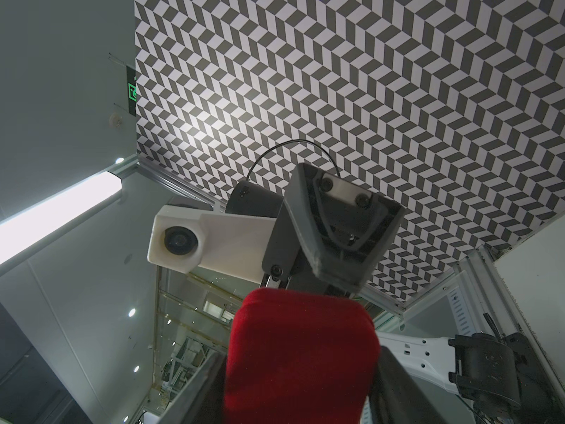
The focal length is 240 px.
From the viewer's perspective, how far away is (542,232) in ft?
1.48

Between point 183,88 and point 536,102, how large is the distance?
2.150 feet

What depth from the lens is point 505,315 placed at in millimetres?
430

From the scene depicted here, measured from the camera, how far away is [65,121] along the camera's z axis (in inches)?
64.09

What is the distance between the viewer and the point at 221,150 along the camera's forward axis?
601 mm

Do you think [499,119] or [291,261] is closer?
[291,261]

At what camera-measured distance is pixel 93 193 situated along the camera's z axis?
0.53 m

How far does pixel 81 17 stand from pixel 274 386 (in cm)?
221.6

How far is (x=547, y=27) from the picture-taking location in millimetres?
335

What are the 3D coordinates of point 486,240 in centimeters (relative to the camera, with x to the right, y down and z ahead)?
(44.4, 5.7, 51.1)

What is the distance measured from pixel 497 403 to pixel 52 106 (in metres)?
2.29

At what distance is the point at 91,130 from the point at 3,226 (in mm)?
1790

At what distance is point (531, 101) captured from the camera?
379mm

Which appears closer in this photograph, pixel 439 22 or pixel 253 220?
pixel 253 220

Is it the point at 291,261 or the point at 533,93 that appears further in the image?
the point at 533,93

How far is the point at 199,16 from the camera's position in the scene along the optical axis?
1.511 ft

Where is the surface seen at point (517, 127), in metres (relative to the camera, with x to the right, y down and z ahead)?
(0.394, -0.134, 0.401)

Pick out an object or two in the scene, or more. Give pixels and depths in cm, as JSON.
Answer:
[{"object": "box", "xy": [300, 349], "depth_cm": 7.3}]
